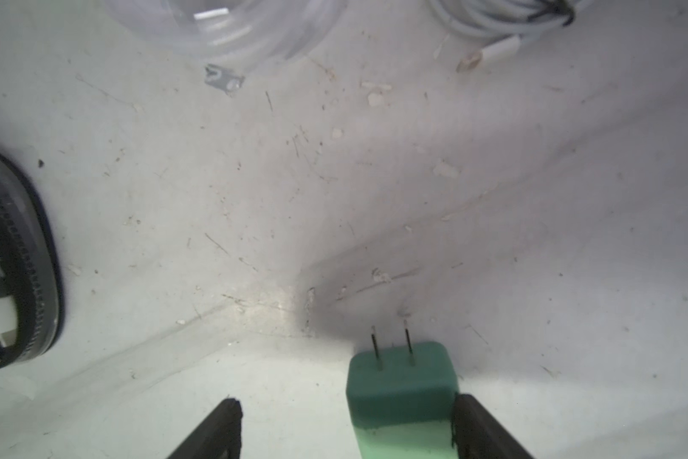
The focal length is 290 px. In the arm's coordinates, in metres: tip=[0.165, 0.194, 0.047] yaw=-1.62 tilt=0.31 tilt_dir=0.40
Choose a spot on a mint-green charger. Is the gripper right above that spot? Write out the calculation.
Mint-green charger: pixel (405, 411)
Where the gripper would land: (350, 389)
Gap right in the picture ≈ 0.020 m
Gap up in the picture ≈ -0.004 m
Picture right, in the arm's axes = (cos(yaw), sin(yaw)) = (cos(-1.62), sin(-1.62)) = (-0.049, -0.999)
Picture up, in the arm's axes = (-sin(yaw), cos(yaw)) = (0.999, -0.049)
Move = gap right × picture right + gap up × picture up = 0.020 × (-0.049, -0.999) + (-0.004) × (0.999, -0.049) = (-0.005, -0.020) m
New position = tip + move = (0.165, 0.194) + (-0.005, -0.020) = (0.160, 0.174) m
Distance to move = √((-0.005)² + (-0.020)²) = 0.021 m
Lined up (within 0.02 m)? 0.021 ≥ 0.02, so no
